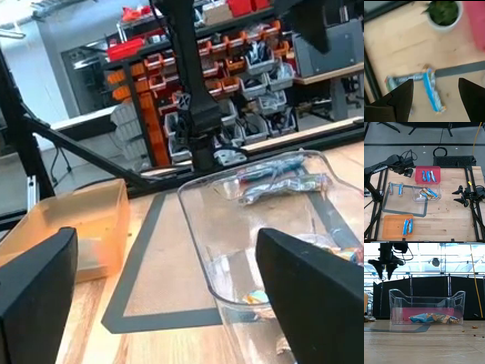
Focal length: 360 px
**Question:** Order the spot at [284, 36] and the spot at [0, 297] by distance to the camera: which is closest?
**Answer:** The spot at [0, 297].

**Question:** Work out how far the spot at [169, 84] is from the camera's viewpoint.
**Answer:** Approximately 2495 mm.

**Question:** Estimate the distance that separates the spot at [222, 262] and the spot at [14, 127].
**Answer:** Approximately 527 mm.

